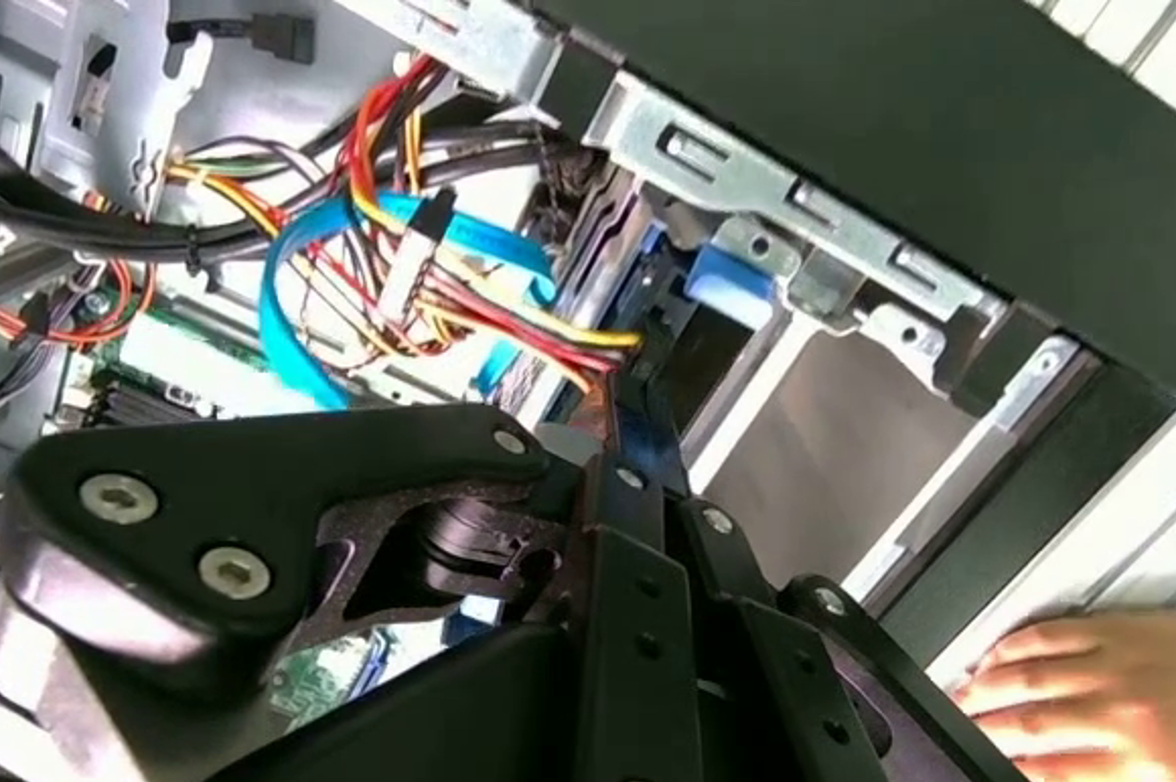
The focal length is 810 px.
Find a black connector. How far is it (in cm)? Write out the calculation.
Position in the image: (282, 35)
Opposite edges: (250, 39), (315, 39)
Size in the image = 315 − 250 = 65 px
True size ≈ 2.1 cm
Distance = focal length × true size ÷ size in the image = 810 × 2.1 ÷ 65 = 26.2 cm
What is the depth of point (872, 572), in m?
0.174
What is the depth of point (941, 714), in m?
0.107
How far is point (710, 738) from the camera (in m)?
0.088
